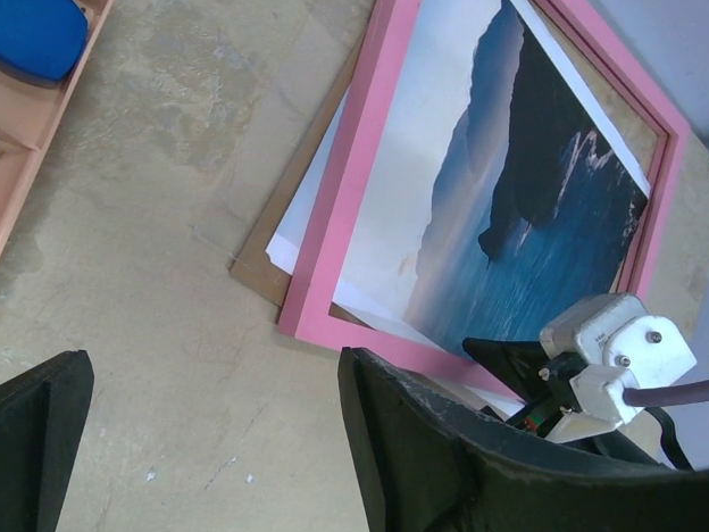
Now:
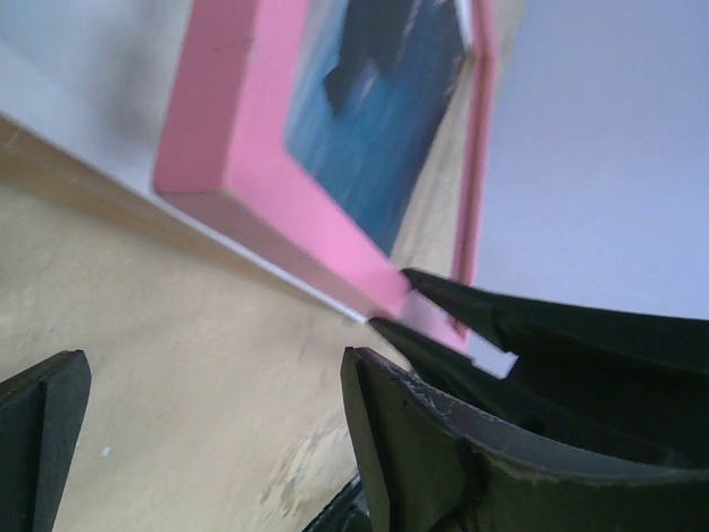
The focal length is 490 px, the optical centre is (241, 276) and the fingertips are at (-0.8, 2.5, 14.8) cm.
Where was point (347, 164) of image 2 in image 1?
[509, 295]
